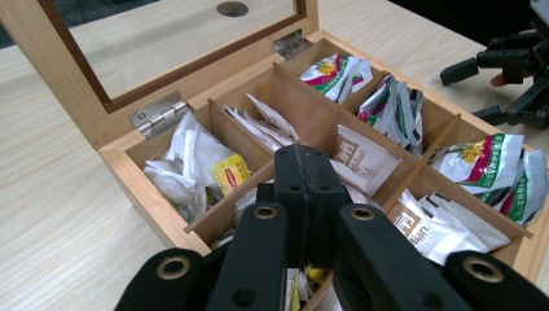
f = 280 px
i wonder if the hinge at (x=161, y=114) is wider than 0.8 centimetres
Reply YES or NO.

YES

